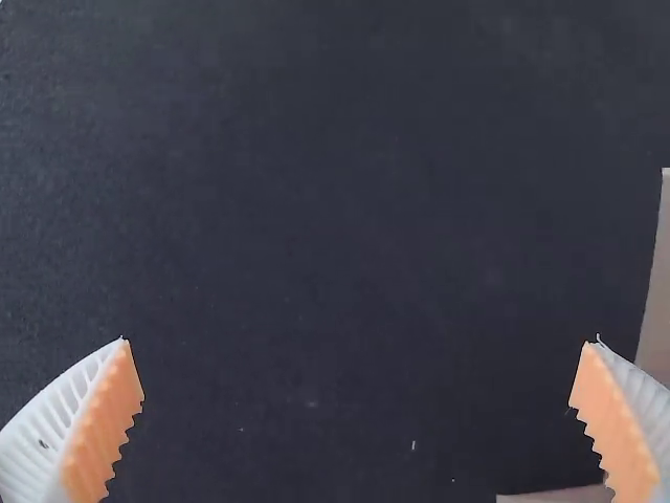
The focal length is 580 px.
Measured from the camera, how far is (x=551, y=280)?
308 mm

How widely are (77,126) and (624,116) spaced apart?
36.6cm

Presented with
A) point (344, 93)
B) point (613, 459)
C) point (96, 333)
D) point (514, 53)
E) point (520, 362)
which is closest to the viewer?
point (613, 459)

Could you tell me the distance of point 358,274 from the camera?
293 millimetres

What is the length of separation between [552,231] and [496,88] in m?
0.102

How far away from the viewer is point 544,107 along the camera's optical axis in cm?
35.2

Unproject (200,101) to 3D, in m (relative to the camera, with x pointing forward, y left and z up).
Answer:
(0.317, 0.094, 0.094)

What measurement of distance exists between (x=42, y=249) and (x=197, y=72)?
142mm

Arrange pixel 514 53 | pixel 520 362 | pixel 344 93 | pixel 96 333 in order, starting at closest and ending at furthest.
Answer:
pixel 96 333
pixel 520 362
pixel 344 93
pixel 514 53

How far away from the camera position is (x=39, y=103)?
30.2 centimetres

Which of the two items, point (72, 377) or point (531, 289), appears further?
point (531, 289)

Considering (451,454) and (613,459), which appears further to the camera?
(451,454)

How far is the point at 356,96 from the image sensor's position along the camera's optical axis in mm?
332

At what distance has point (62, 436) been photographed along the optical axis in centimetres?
9.0

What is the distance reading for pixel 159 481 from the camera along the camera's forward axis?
242mm

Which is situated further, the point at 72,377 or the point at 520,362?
the point at 520,362

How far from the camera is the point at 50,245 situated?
273 mm

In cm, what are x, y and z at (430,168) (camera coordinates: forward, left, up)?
(32.1, -3.9, 5.3)

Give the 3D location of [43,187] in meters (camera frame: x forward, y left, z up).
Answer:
(0.284, 0.184, 0.043)

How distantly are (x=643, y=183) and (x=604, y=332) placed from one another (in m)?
0.114

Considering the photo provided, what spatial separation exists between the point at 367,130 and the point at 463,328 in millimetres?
124

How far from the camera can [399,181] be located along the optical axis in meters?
0.315

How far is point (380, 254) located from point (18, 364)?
20.5 cm
